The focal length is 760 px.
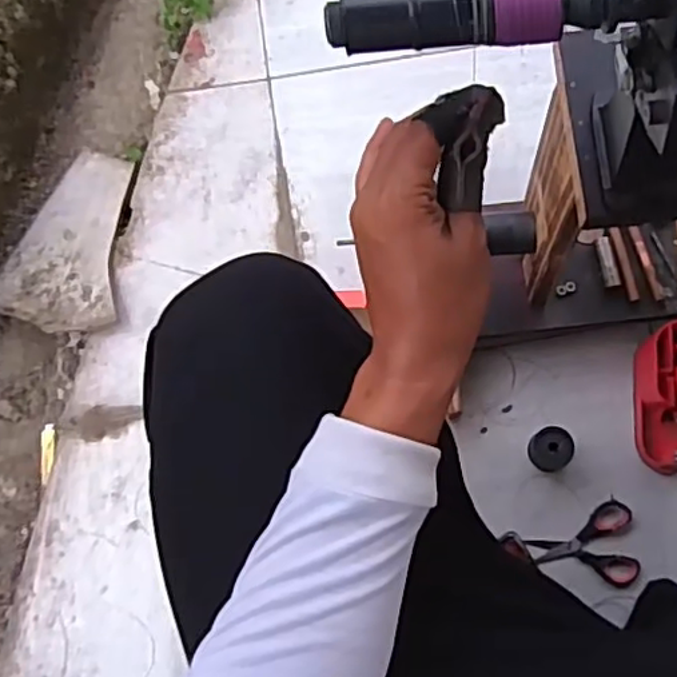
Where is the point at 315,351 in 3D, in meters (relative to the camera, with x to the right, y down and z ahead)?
(-0.012, 0.007, 0.512)

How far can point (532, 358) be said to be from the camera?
33.82 inches

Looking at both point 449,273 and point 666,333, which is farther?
point 666,333

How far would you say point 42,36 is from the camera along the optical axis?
99.3 centimetres

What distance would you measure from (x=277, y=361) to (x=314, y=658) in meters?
0.184

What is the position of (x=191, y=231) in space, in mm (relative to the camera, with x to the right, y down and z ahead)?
(-173, -134, 948)

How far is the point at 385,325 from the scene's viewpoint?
0.418m

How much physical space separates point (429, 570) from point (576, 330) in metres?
0.433

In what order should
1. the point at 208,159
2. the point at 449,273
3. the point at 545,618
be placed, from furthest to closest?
the point at 208,159
the point at 545,618
the point at 449,273

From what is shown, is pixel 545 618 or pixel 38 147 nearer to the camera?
pixel 545 618

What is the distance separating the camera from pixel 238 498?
50.3 cm

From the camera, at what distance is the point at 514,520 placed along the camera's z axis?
83.2cm

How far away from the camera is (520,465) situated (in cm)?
84.5

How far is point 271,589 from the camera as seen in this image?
1.350 ft

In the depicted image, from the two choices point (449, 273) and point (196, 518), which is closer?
point (449, 273)

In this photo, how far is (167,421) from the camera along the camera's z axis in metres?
0.516

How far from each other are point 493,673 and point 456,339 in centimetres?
22.0

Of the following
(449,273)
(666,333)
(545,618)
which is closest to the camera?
(449,273)

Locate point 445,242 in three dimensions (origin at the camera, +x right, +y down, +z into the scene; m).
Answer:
(0.058, -0.052, 0.398)

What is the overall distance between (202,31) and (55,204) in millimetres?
294

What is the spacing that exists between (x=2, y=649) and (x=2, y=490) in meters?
0.164

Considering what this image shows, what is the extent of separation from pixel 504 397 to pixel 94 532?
18.33 inches

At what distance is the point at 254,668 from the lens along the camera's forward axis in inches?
15.60
